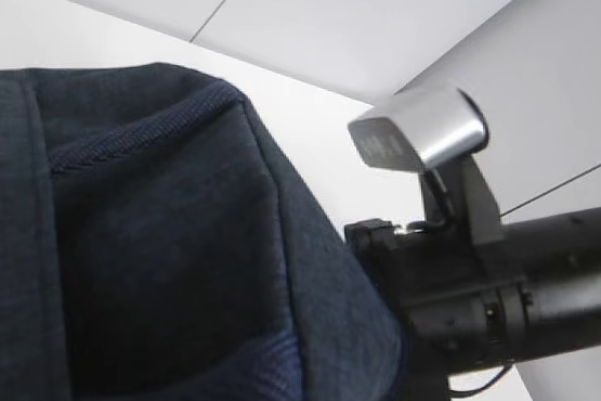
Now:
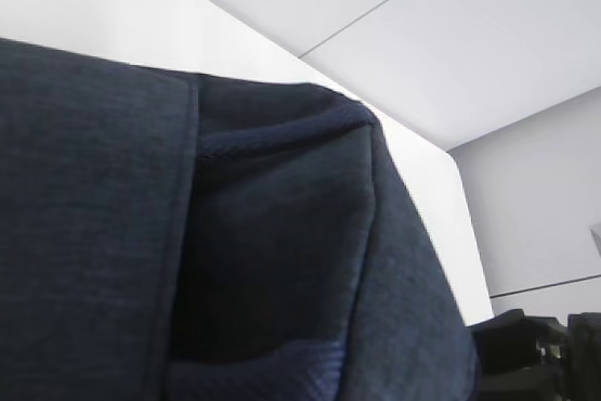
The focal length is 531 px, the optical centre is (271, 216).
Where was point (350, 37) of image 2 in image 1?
[237, 9]
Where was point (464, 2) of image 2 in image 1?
out of view
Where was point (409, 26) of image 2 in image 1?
out of view
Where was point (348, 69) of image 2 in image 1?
[247, 44]
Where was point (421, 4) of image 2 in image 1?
out of view
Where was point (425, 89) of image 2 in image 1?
[333, 46]
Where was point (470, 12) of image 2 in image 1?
out of view
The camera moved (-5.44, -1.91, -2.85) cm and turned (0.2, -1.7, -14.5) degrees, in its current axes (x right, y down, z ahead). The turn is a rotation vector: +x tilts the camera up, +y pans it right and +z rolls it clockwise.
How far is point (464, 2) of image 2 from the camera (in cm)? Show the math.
Same point in image 1: out of view, so can't triangulate
Estimated depth ~ 59.2 cm
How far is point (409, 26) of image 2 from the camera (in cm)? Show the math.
Same point in image 1: out of view, so can't triangulate
Estimated depth ~ 62.3 cm
